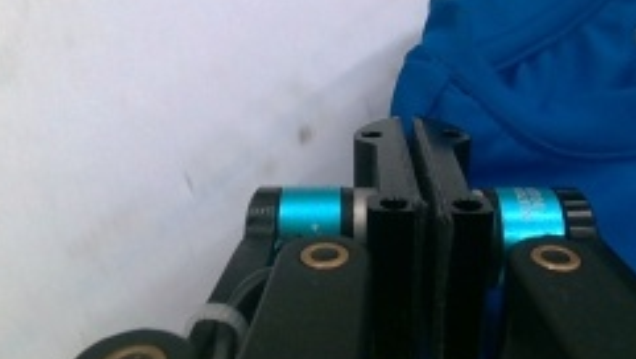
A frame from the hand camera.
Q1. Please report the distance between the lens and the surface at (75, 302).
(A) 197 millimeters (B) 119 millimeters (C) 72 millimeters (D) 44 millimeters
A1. (B) 119 millimeters

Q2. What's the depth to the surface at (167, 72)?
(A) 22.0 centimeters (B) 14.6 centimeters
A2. (B) 14.6 centimeters

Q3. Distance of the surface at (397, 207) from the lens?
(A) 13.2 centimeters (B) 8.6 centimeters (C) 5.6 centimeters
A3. (B) 8.6 centimeters

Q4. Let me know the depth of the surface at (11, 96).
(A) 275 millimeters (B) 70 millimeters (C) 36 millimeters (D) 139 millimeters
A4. (D) 139 millimeters

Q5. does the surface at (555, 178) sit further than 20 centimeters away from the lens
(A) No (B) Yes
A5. (A) No

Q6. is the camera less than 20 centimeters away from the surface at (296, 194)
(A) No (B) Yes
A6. (B) Yes

